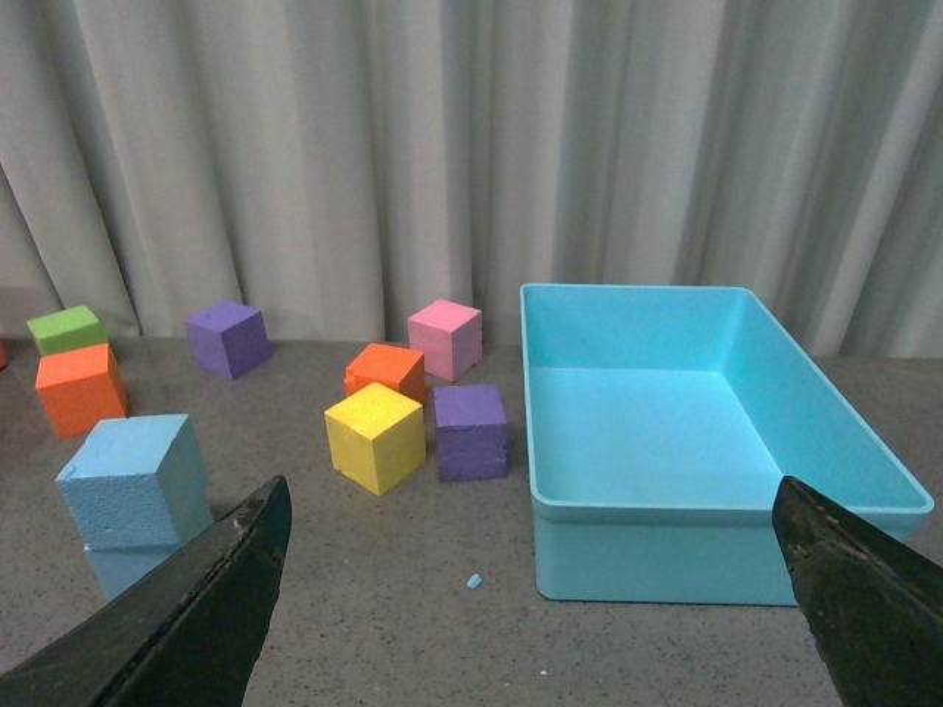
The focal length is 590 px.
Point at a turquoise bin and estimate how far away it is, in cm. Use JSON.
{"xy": [707, 567], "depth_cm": 37.0}
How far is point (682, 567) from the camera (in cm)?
37.1
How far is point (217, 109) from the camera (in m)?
0.616
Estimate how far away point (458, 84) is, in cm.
59.1
